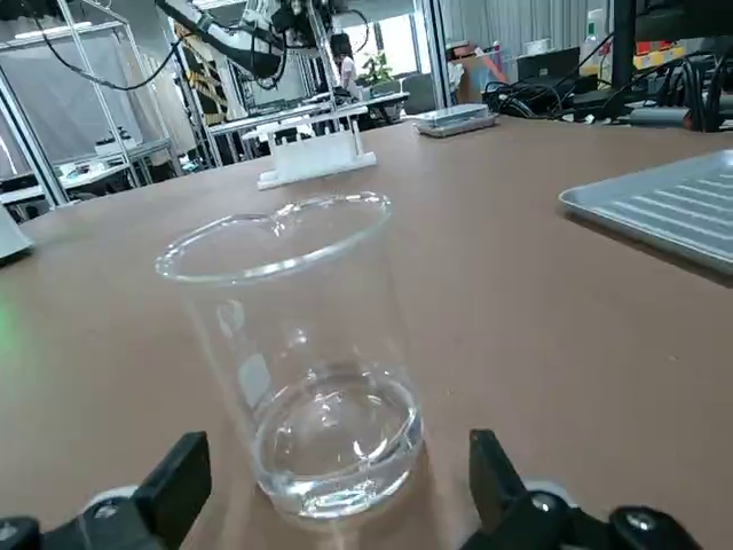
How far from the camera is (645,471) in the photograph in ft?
0.483

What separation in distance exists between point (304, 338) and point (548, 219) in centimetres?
27.5

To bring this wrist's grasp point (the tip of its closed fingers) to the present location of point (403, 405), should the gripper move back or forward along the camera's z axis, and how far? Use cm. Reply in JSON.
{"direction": "forward", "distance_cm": 3.8}

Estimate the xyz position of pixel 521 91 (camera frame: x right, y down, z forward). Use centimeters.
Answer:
(35.2, -42.6, 101.1)

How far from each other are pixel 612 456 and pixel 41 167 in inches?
59.07

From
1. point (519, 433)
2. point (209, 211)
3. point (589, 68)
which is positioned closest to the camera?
point (519, 433)

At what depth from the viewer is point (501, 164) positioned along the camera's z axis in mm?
606

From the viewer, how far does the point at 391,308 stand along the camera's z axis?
0.230 m

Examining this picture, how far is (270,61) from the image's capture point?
759 mm

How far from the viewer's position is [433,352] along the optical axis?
236 millimetres

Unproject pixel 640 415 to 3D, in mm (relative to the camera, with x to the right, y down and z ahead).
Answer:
(105, 53, 169)

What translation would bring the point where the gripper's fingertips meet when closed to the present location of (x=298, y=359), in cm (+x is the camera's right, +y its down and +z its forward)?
(-2.0, -2.0, 2.9)

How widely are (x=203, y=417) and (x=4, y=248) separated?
64.7cm

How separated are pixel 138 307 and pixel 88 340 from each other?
52mm

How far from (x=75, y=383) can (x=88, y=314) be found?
13.6 cm

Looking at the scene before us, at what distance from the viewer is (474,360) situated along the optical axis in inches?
8.73

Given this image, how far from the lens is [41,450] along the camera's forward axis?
0.746 ft

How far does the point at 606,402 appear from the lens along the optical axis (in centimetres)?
17.8

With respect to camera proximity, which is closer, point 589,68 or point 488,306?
point 488,306

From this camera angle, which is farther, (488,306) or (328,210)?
(488,306)

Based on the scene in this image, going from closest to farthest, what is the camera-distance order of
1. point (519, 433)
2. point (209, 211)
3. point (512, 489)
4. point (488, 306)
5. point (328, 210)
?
point (512, 489)
point (519, 433)
point (328, 210)
point (488, 306)
point (209, 211)

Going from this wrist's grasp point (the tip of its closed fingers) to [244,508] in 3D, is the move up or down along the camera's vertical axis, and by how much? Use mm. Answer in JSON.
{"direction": "down", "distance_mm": 33}

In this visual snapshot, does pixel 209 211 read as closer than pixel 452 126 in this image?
Yes

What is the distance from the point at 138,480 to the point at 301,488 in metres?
0.083

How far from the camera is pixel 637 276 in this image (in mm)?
262

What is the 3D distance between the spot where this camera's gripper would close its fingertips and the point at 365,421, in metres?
0.029

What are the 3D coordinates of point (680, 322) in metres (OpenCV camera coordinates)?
(0.153, 0.022, 0.215)
